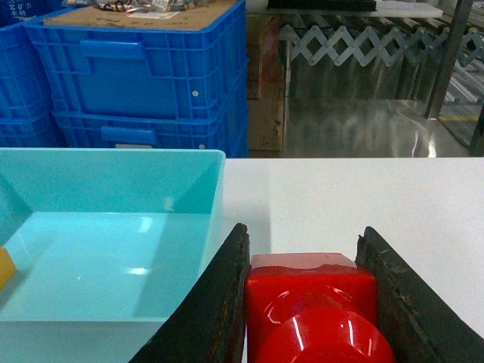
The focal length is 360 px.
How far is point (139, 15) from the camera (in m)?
0.718
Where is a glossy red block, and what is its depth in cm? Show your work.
Position in the image: (311, 301)
Edges: (247, 307), (376, 307)
Apparent size = 376 - 247 = 129 px
True size: about 2.6 cm
Depth = focal length * true size / apparent size = 360 * 2.6 / 129 = 7.3 cm
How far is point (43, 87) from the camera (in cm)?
64.4
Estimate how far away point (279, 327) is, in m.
0.072
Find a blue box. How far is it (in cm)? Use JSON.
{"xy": [157, 74], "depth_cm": 59.7}
